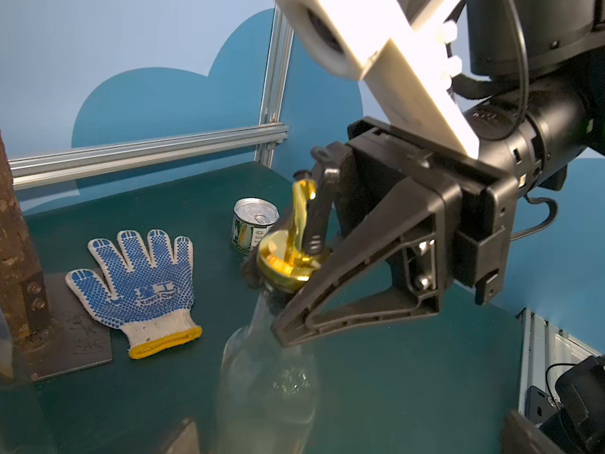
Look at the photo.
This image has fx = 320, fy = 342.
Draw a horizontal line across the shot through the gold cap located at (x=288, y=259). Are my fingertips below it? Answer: Yes.
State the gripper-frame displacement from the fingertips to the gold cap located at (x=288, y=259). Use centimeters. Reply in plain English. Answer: Relative to the gripper's fingertips, the gold cap located at (x=288, y=259) is positioned 2.5 centimetres left, 2.3 centimetres up and 4.9 centimetres forward.
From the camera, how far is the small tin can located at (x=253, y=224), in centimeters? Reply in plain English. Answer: The small tin can located at (x=253, y=224) appears at a camera distance of 49.7 centimetres.
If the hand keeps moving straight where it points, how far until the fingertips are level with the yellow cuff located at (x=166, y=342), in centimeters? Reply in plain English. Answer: For the fingertips to be even with the yellow cuff located at (x=166, y=342), the arm must advance 20.8 centimetres.
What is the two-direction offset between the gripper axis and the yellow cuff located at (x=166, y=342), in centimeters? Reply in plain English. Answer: The alignment correction needed for the yellow cuff located at (x=166, y=342) in gripper coordinates is 20.6 centimetres left and 17.0 centimetres down.
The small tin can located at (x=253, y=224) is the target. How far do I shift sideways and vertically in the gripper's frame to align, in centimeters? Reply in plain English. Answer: The sideways and vertical offset from the gripper's axis to the small tin can located at (x=253, y=224) is 15.0 centimetres left and 11.9 centimetres down.
